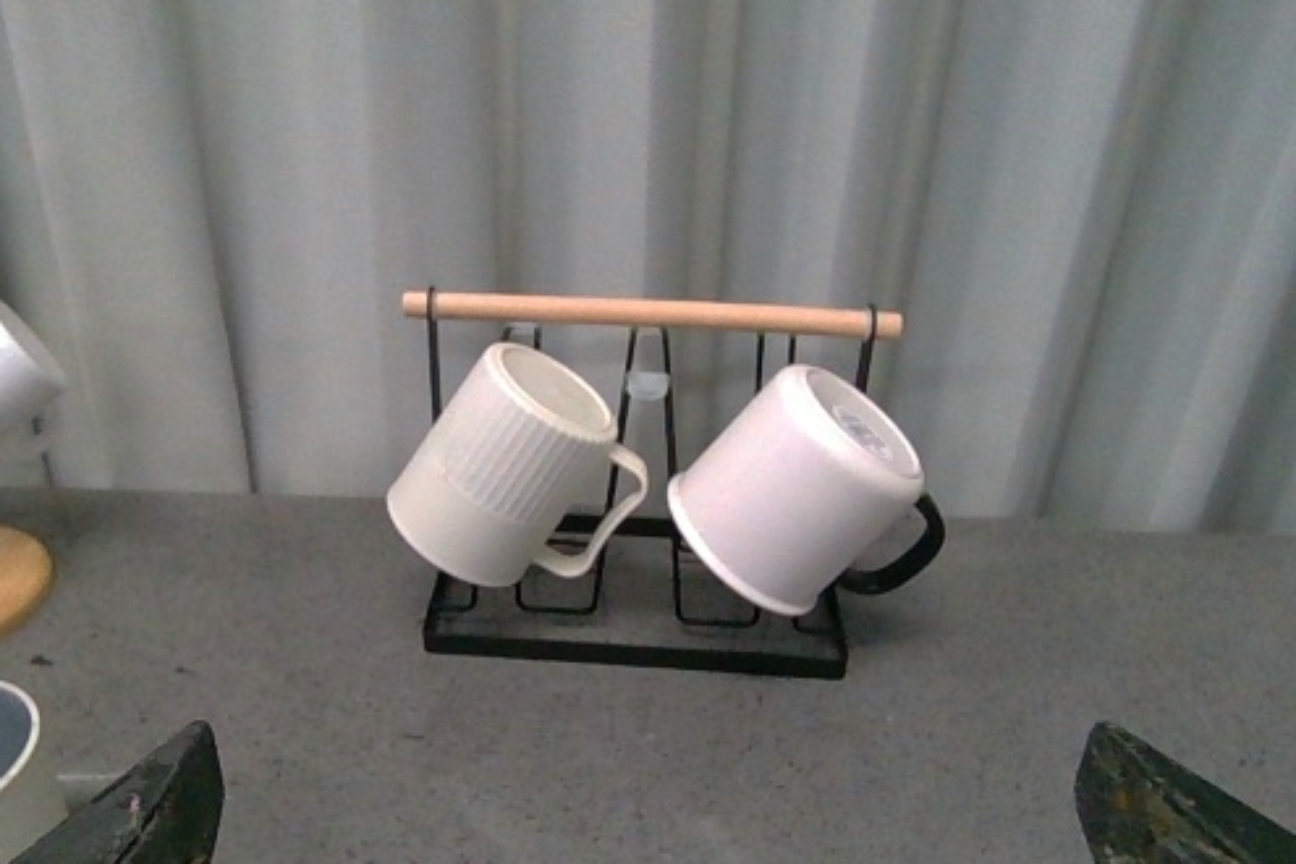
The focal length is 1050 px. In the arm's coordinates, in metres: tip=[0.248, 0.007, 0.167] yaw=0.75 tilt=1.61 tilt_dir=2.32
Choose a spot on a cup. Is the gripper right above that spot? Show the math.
Cup: at (522, 443)
Going straight down, the gripper lands: below the picture
Error right in the picture ≈ -0.021 m
Error up in the picture ≈ 0.357 m
Picture right, in the arm's axes = (cos(yaw), sin(yaw)) = (cos(0.75), sin(0.75)) = (0.732, 0.682)
Picture up, in the arm's axes = (-sin(yaw), cos(yaw)) = (-0.682, 0.732)
Move = error right × picture right + error up × picture up = -0.021 × (0.732, 0.682) + 0.357 × (-0.682, 0.732) = (-0.259, 0.247) m
Goal = tip + move = (0.248, 0.007) + (-0.259, 0.247) = (-0.011, 0.254) m
Distance to move = √((-0.259)² + 0.247²) = 0.358 m
Lined up (within 0.02 m)? 0.358 ≥ 0.02, so no
